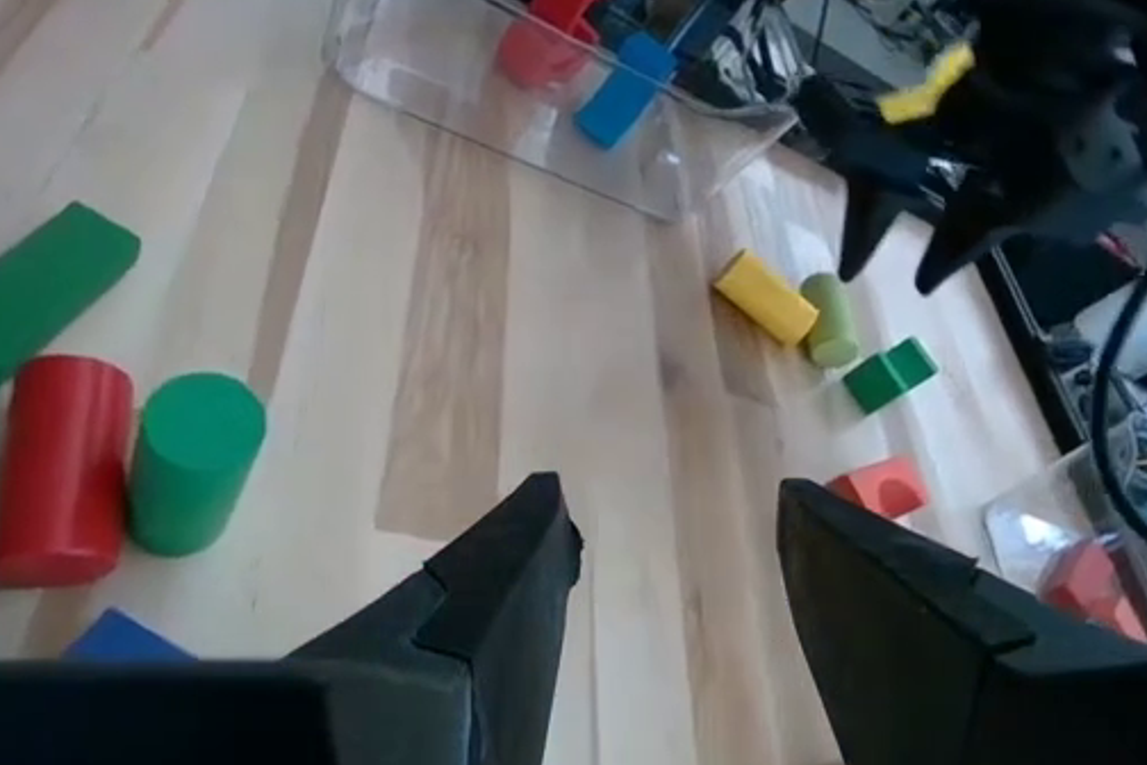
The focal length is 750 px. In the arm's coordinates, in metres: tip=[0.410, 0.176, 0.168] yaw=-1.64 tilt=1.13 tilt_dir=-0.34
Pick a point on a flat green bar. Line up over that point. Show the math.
Flat green bar: pixel (14, 299)
Spot straight below the gripper: (368, 755)
Error right in the image ≈ -0.139 m
Error up in the image ≈ 0.105 m
Image right, in the arm's axes = (cos(yaw), sin(yaw)) = (cos(-1.64), sin(-1.64)) = (-0.069, -0.998)
Image up, in the arm's axes = (-sin(yaw), cos(yaw)) = (0.998, -0.069)
Move = error right × image right + error up × image up = -0.139 × (-0.069, -0.998) + 0.105 × (0.998, -0.069) = (0.114, 0.131) m
New position = tip + move = (0.410, 0.176) + (0.114, 0.131) = (0.524, 0.307) m
Distance to move = √(0.114² + 0.131²) = 0.174 m
Already lined up (within 0.02 m)? 0.174 ≥ 0.02, so no
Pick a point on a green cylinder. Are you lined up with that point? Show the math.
Green cylinder: pixel (194, 456)
Spot straight below the gripper: (368, 755)
Error right in the image ≈ -0.071 m
Error up in the image ≈ 0.047 m
Image right, in the arm's axes = (cos(yaw), sin(yaw)) = (cos(-1.64), sin(-1.64)) = (-0.069, -0.998)
Image up, in the arm's axes = (-sin(yaw), cos(yaw)) = (0.998, -0.069)
Move = error right × image right + error up × image up = -0.071 × (-0.069, -0.998) + 0.047 × (0.998, -0.069) = (0.052, 0.068) m
New position = tip + move = (0.410, 0.176) + (0.052, 0.068) = (0.462, 0.244) m
Distance to move = √(0.052² + 0.068²) = 0.086 m
Lined up (within 0.02 m)? 0.086 ≥ 0.02, so no
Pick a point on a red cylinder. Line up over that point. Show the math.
Red cylinder: pixel (58, 465)
Spot straight below the gripper: (368, 755)
Error right in the image ≈ -0.104 m
Error up in the image ≈ 0.051 m
Image right, in the arm's axes = (cos(yaw), sin(yaw)) = (cos(-1.64), sin(-1.64)) = (-0.069, -0.998)
Image up, in the arm's axes = (-sin(yaw), cos(yaw)) = (0.998, -0.069)
Move = error right × image right + error up × image up = -0.104 × (-0.069, -0.998) + 0.051 × (0.998, -0.069) = (0.058, 0.100) m
New position = tip + move = (0.410, 0.176) + (0.058, 0.100) = (0.468, 0.276) m
Distance to move = √(0.058² + 0.100²) = 0.116 m
Already lined up (within 0.02 m)? 0.116 ≥ 0.02, so no
